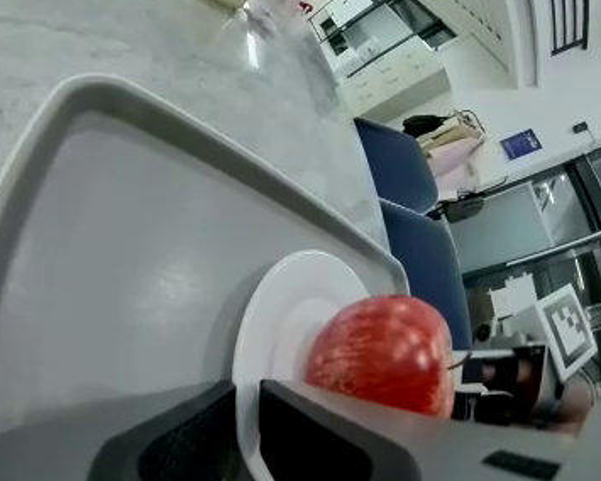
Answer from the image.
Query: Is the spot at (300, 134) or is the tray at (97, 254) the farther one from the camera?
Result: spot at (300, 134)
